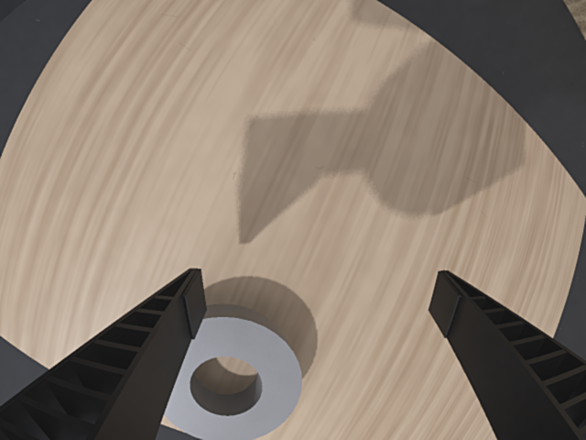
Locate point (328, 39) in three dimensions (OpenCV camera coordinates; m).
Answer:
(0.019, -0.097, 0.144)

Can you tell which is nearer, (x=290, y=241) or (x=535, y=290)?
(x=290, y=241)

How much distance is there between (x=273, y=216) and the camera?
0.457 feet

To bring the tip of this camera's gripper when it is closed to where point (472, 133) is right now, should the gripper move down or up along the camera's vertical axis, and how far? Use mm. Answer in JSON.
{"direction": "up", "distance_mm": 80}

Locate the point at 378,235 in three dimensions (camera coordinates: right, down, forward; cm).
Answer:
(4.4, 0.8, 15.1)

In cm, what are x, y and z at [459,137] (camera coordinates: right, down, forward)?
(10.2, -5.1, 16.3)

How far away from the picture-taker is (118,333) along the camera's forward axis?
0.065 m

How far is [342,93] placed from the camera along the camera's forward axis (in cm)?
14.6

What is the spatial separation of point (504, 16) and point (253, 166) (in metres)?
0.262

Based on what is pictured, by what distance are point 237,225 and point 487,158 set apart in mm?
162

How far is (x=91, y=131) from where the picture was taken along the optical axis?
120 mm

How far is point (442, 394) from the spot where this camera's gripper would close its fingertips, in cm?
14.5

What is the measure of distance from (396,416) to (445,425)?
0.054 metres

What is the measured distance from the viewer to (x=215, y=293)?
0.134 metres

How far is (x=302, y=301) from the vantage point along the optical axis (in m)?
0.143

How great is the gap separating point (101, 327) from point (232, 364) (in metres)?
0.067

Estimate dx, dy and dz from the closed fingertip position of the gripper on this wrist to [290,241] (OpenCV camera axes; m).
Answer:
(-0.011, -0.015, 0.040)

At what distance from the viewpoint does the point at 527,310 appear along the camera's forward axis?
0.602 feet

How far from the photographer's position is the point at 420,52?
15.7 cm

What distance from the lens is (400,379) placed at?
0.515ft

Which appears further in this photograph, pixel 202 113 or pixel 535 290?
pixel 535 290

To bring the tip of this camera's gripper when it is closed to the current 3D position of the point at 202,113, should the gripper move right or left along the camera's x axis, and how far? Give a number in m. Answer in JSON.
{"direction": "left", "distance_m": 0.052}

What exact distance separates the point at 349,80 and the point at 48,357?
21.9cm

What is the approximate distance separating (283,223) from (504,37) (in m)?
0.242
